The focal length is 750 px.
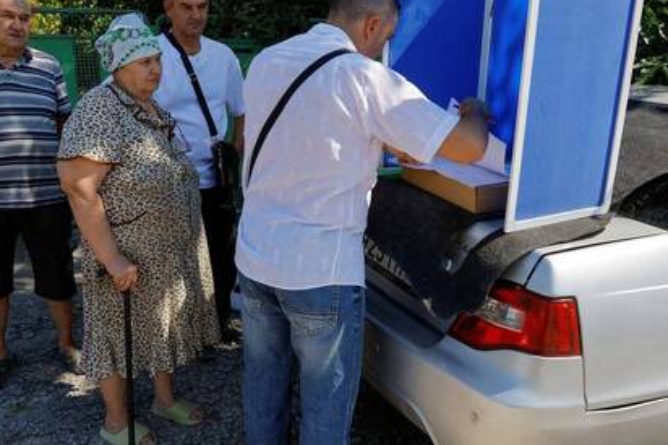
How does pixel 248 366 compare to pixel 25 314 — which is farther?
pixel 25 314

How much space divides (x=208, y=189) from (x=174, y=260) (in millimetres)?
723

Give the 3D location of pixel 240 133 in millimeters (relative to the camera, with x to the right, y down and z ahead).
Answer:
(-470, -449, 3820)

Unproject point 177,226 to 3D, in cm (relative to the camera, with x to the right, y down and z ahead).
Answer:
(-61, 2, 295)

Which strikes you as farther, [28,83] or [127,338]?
[28,83]

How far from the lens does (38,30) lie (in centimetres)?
752

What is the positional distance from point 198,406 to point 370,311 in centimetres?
116

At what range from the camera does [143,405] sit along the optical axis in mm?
3476

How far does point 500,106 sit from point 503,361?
1.23 meters

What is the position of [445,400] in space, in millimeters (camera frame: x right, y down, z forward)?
(346, 550, 2327)

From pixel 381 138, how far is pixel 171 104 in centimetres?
166

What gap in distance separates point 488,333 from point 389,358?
42 centimetres

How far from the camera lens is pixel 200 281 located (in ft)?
10.4

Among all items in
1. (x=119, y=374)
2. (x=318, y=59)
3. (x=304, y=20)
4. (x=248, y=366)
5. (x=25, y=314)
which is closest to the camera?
(x=318, y=59)

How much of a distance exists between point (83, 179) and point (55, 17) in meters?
4.79

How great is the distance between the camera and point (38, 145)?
339cm

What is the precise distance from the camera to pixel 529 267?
7.26 feet

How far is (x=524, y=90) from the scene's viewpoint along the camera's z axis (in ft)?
6.77

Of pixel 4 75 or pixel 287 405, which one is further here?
pixel 4 75

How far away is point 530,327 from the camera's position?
219cm

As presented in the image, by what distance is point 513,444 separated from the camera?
2206 millimetres

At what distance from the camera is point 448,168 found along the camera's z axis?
263cm

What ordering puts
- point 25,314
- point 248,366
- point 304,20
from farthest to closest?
point 304,20 → point 25,314 → point 248,366
